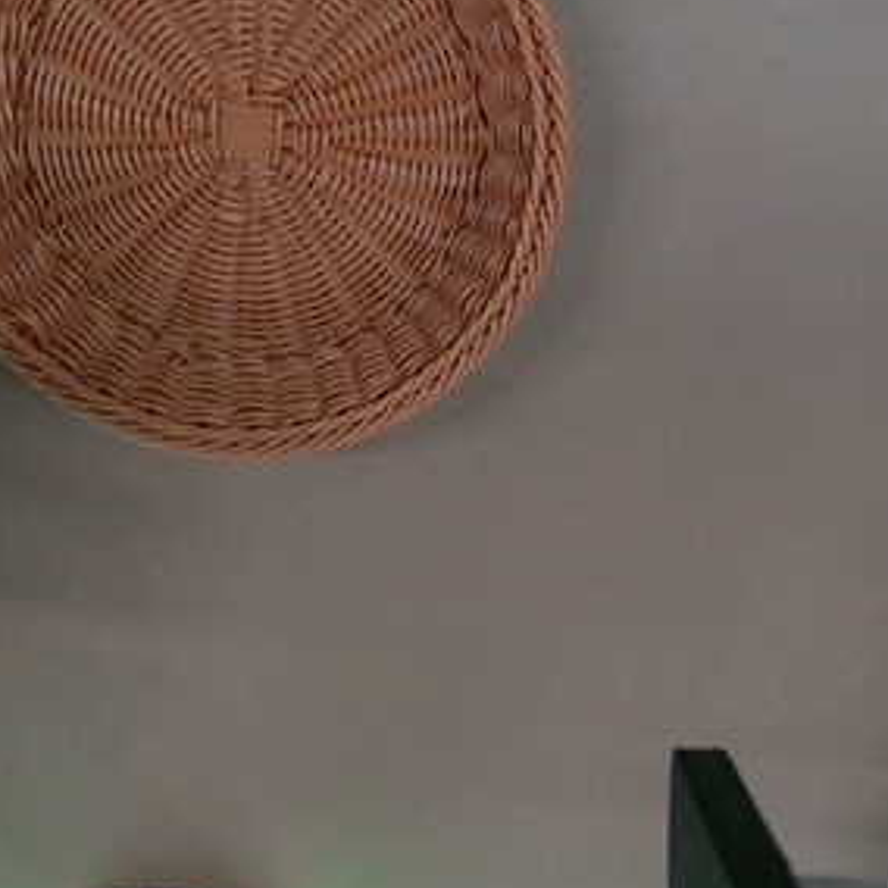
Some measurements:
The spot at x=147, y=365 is 3 cm above the table.
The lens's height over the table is 59 cm.
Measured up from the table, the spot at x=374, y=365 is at 3 cm.
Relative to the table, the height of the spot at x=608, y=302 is 0 cm.
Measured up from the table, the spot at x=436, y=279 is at 2 cm.
